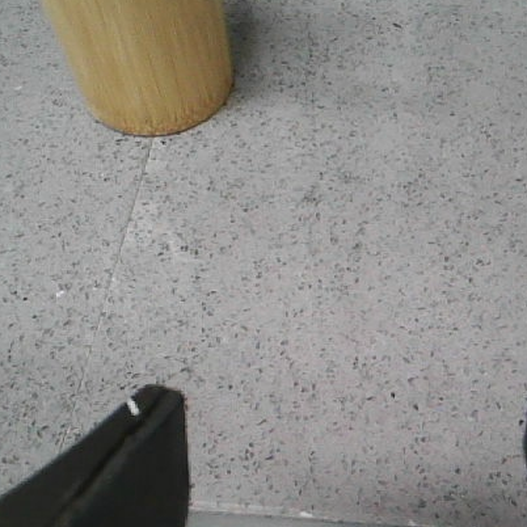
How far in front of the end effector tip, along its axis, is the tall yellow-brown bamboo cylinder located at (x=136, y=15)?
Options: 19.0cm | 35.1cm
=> 19.0cm
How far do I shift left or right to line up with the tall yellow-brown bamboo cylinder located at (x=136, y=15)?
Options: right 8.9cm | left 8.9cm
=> left 8.9cm
